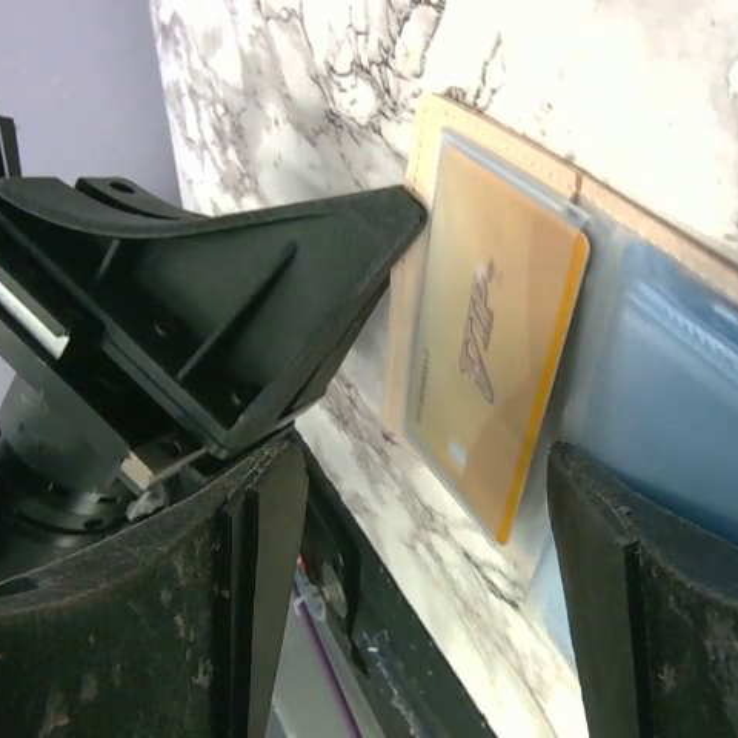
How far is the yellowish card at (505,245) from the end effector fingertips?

around 5.0 centimetres

